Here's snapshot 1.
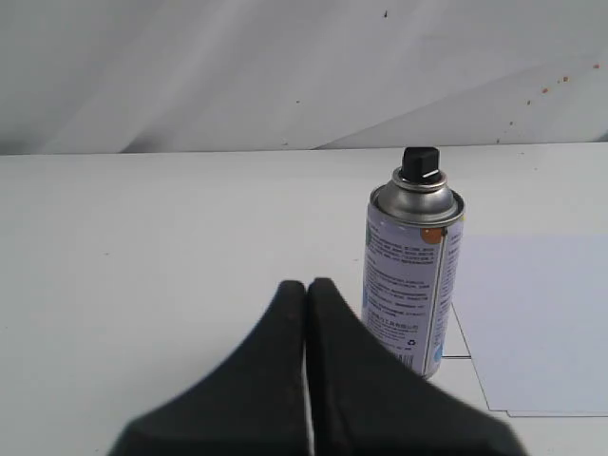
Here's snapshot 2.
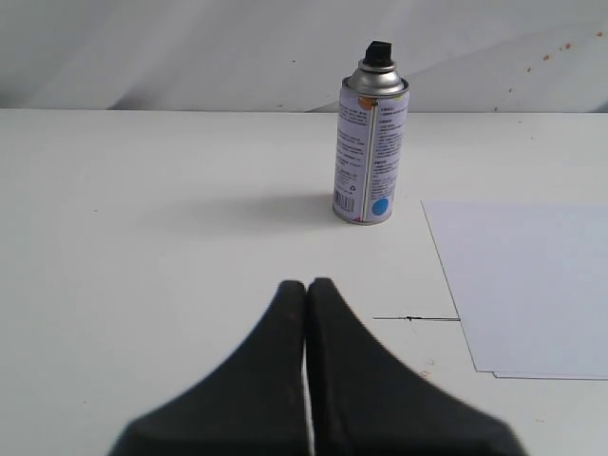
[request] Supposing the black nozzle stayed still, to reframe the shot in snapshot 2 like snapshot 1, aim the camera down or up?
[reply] up
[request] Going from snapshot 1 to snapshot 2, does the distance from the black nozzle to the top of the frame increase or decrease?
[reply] decrease
